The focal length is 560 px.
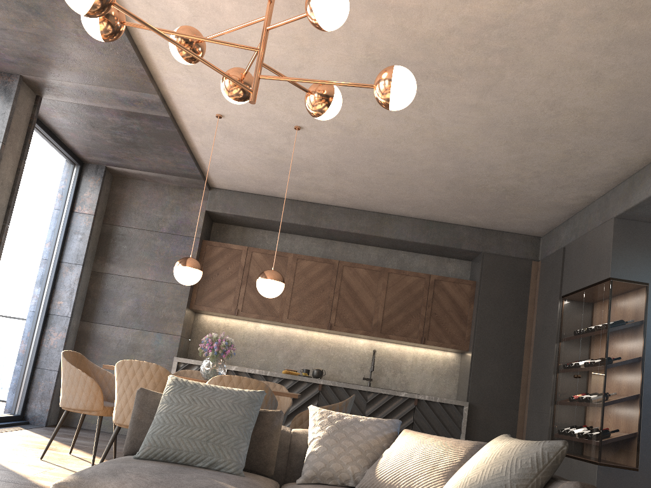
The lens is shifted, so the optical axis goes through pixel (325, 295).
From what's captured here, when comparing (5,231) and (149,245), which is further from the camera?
(149,245)

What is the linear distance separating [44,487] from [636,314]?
4.80m

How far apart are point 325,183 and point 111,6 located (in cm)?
421

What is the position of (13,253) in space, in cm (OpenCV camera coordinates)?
(-304, -41, 547)

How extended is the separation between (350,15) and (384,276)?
12.5 ft

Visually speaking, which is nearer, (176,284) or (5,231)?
(5,231)

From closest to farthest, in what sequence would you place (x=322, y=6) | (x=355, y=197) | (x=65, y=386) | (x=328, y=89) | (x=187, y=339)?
(x=322, y=6) → (x=328, y=89) → (x=65, y=386) → (x=355, y=197) → (x=187, y=339)

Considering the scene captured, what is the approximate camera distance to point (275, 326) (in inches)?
279

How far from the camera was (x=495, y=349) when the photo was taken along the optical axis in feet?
21.5

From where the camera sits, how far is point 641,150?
14.6ft

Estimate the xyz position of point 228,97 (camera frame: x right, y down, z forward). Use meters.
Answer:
(-0.53, -1.07, 3.04)

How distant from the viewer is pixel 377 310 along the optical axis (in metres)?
6.78

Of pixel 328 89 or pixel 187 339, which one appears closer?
pixel 328 89

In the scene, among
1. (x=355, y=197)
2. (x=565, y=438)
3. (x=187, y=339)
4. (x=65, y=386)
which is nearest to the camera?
(x=65, y=386)

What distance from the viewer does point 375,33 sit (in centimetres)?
352

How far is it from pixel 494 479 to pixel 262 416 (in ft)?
5.05

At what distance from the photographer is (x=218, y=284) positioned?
681 cm

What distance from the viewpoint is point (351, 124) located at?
15.6 ft

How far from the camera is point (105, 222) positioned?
6.78m

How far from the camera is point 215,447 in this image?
8.67 feet

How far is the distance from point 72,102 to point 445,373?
199 inches

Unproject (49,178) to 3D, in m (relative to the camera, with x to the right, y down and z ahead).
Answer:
(-2.91, -1.23, 5.94)

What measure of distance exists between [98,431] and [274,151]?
119 inches
